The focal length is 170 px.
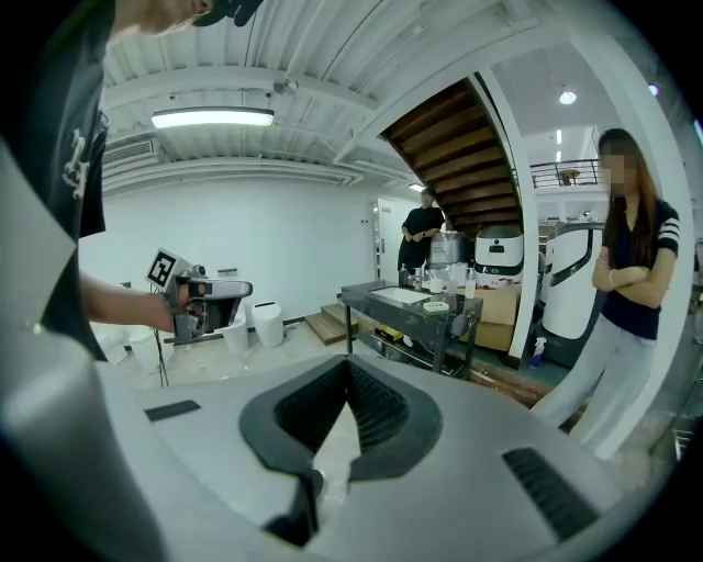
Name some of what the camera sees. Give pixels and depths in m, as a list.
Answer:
- soap dish (436, 308): 0.795 m

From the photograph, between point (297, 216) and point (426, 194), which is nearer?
point (426, 194)

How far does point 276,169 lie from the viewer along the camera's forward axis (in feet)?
7.029

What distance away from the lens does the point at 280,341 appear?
213.3cm

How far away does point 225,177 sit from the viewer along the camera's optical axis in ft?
6.325

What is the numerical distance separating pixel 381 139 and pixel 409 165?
0.549 metres

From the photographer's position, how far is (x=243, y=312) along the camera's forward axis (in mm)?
2124

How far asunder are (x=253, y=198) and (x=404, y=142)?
243.0 centimetres

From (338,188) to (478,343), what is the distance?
3271mm

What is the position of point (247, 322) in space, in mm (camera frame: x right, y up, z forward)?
(-1638, -770, 2394)

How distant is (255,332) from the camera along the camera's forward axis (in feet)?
8.052

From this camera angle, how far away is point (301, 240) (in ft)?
9.153

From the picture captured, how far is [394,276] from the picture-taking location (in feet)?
13.023

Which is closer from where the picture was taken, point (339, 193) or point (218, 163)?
point (218, 163)

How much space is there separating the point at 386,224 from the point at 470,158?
7.395 feet

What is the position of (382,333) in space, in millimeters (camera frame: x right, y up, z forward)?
(330, -572, 1554)

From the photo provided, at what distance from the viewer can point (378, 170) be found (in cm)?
273.7

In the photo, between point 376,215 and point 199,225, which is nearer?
point 199,225
